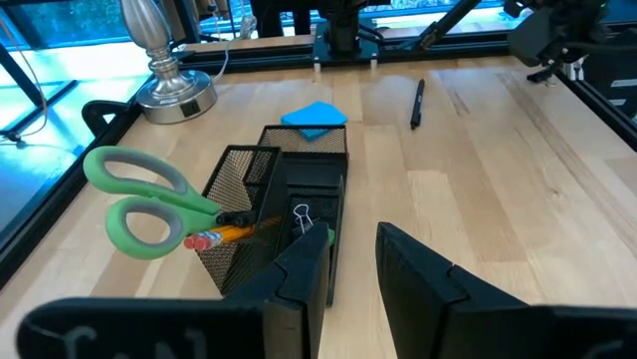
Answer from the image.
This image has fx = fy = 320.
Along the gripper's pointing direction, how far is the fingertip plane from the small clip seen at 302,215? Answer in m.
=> Depth-wise, along the approach, the small clip seen at 302,215 lies in front of the fingers by 0.202 m.
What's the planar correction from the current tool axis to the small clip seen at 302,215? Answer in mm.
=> In the gripper frame, pointing the fingers straight at the small clip seen at 302,215 calls for a shift of 31 mm to the left and 88 mm down.
